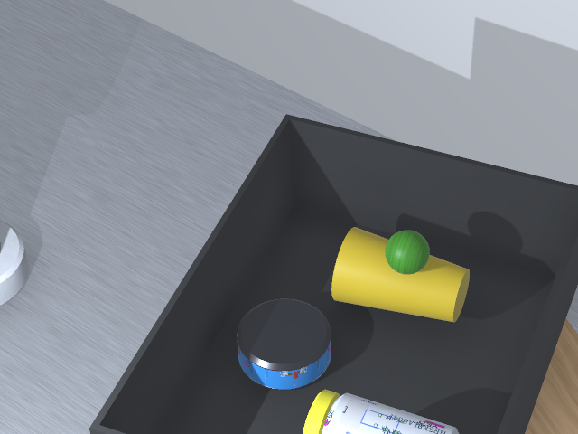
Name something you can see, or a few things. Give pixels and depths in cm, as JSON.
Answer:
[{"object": "ball", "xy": [407, 251], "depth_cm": 123.3}, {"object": "can", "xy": [284, 344], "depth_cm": 124.4}]

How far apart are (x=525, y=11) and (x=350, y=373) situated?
22.17 inches

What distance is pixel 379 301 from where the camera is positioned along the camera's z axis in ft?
4.198

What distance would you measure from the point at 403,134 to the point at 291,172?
52.3 centimetres

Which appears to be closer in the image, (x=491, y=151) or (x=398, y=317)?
(x=398, y=317)

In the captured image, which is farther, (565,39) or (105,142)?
(565,39)

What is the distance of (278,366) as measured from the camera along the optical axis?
122.8 cm

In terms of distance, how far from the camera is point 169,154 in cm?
148.7

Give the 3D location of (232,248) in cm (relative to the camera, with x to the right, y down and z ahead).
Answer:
(-5.1, 2.8, 127.6)

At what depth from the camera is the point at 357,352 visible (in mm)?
1281

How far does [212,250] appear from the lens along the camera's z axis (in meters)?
1.227

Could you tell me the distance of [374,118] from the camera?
1.902 m

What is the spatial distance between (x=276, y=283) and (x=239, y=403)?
0.486 ft

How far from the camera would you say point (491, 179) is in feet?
4.228

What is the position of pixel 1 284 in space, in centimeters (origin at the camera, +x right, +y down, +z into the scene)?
(-27.1, 6.3, 131.9)

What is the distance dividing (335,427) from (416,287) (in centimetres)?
20.8

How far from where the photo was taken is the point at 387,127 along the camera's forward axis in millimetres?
1894

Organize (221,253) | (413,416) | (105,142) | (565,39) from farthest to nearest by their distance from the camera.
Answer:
(565,39) → (105,142) → (221,253) → (413,416)
